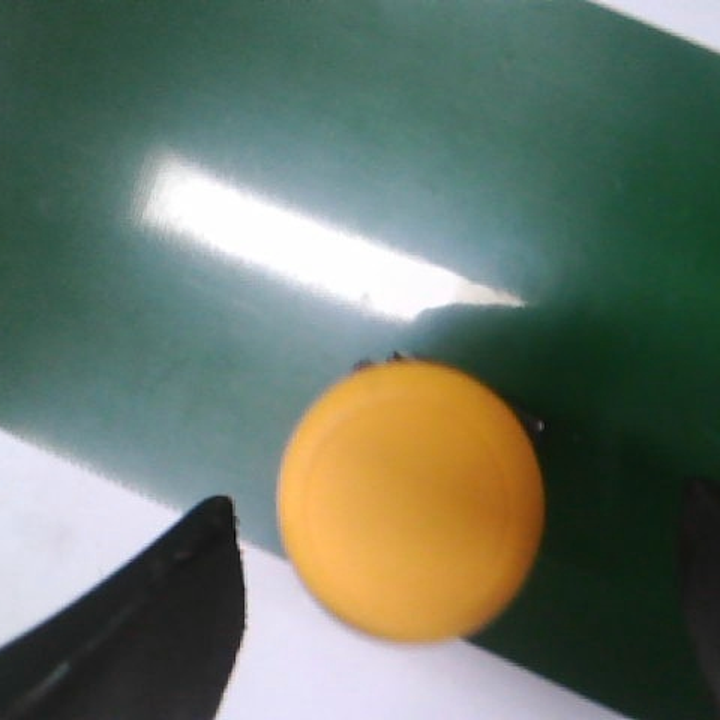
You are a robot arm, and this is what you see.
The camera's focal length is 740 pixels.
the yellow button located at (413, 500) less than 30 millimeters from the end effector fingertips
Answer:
yes
